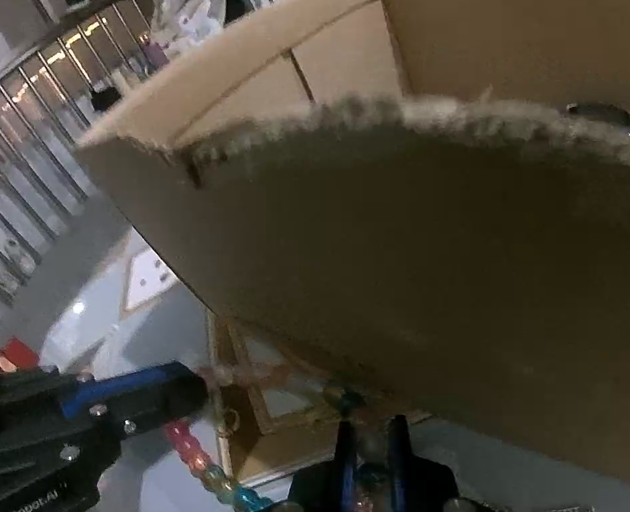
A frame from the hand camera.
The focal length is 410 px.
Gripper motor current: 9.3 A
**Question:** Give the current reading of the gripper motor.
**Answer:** 9.3 A

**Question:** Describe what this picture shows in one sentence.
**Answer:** A tilted close-up view shows a large cardboard box with a rough edge above black gripper parts and a string of colourful beads, with a shiny tiled floor and a metal railing behind.

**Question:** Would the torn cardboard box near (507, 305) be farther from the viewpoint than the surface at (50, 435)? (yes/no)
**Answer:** no

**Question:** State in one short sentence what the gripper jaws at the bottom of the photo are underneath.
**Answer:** The gripper jaws are under the large cardboard box.

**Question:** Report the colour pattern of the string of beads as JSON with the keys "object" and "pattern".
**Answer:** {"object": "string of beads", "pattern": "multicoloured, with pink, orange, yellowish and teal-blue sections"}

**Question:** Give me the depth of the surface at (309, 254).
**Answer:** 8.4 cm

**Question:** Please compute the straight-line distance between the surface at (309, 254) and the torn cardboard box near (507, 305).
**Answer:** 4.0 cm

